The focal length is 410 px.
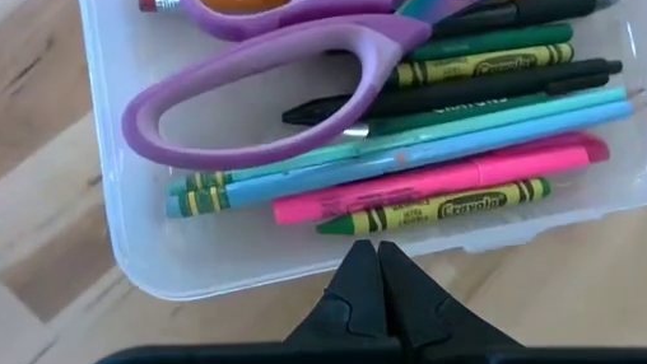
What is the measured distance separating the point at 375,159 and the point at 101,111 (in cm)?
9.1

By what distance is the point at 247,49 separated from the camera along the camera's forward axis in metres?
0.120

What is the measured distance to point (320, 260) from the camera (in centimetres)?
14.7

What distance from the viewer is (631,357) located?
0.033m

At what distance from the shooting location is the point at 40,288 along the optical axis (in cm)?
13.2

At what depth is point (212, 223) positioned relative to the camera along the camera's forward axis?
14.2cm

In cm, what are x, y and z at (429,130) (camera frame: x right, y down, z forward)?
(3.7, -1.8, 14.2)

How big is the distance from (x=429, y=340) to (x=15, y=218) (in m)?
0.135

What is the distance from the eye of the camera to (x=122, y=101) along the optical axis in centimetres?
14.2

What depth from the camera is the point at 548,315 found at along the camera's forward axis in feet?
0.537

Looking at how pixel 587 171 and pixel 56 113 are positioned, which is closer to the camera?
pixel 56 113

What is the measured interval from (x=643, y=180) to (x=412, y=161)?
0.123 meters

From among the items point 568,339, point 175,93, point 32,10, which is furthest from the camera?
point 568,339

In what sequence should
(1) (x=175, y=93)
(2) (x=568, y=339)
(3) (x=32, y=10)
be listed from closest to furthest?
1. (1) (x=175, y=93)
2. (3) (x=32, y=10)
3. (2) (x=568, y=339)

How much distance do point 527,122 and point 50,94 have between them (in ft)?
0.536

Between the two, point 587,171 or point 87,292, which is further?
point 587,171

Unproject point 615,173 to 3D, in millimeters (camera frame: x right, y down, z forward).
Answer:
(131, -4, 177)

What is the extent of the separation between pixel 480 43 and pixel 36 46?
5.99 inches

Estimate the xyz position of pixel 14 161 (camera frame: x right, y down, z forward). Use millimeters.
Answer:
(-98, -7, 135)

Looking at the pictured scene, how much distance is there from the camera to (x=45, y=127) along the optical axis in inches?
5.44

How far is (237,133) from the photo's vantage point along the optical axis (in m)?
0.148

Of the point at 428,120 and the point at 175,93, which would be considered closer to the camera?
the point at 175,93

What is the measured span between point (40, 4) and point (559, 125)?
18.5 centimetres
